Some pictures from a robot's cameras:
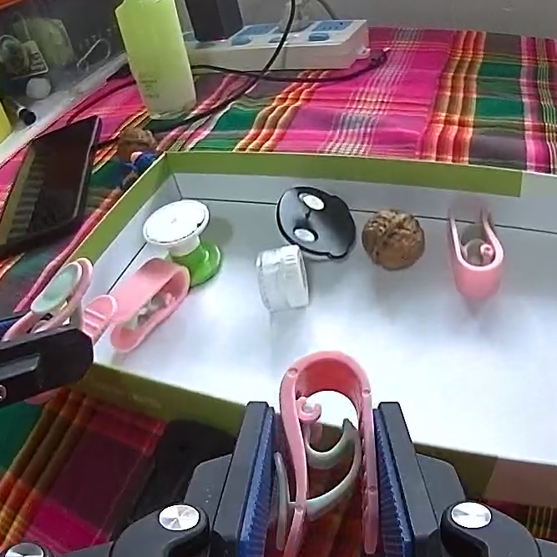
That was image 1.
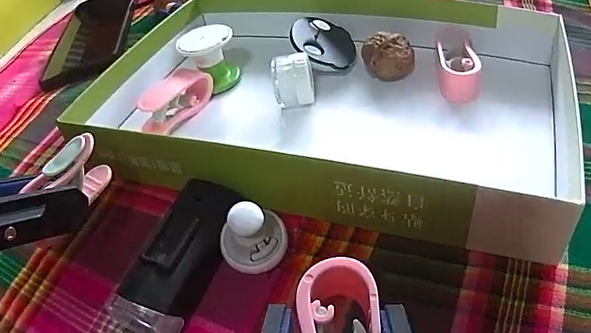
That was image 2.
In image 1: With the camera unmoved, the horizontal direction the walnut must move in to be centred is left.
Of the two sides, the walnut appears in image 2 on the right.
